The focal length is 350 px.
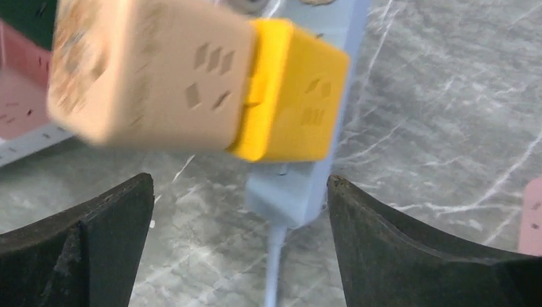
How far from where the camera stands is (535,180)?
0.809 feet

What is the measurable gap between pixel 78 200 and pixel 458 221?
0.927 ft

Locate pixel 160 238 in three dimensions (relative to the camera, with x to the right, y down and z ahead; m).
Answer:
(-0.081, 0.062, 0.250)

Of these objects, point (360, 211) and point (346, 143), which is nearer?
point (360, 211)

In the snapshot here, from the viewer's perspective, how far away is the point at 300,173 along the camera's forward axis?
18.9 centimetres

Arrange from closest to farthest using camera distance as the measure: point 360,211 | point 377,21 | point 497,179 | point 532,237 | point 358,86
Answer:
point 360,211 < point 532,237 < point 497,179 < point 358,86 < point 377,21

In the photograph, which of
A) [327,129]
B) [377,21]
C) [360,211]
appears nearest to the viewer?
[360,211]

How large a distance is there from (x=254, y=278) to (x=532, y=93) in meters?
0.265

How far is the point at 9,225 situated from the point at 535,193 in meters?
0.382

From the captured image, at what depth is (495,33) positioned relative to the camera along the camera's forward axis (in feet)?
1.027

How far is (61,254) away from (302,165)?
0.429ft

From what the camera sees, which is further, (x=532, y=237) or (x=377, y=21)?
(x=377, y=21)

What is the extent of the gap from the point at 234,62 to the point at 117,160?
0.189 metres

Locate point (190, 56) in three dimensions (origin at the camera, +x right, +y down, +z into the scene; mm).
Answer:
(-28, -33, 115)

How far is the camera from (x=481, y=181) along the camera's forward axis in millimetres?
259

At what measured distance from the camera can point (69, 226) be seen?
8.5 centimetres

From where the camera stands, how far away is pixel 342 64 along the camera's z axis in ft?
0.570

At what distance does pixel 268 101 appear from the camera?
138 mm

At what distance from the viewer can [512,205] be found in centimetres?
25.1

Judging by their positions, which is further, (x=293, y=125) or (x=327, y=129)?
(x=327, y=129)

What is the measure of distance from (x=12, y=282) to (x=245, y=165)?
8.34 inches

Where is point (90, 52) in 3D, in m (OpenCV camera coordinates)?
(-0.056, -0.031, 0.103)

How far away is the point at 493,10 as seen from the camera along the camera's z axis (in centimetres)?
32.3
